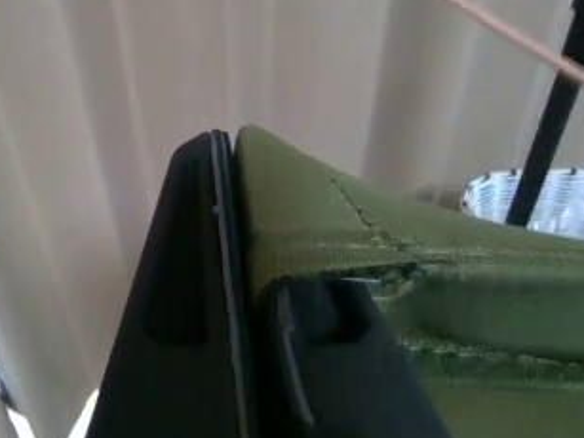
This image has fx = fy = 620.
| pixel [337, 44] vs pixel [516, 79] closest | pixel [337, 44] |
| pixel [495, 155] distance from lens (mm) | 1111 |
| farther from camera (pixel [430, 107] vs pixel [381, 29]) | pixel [430, 107] |
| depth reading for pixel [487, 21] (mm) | 887 |
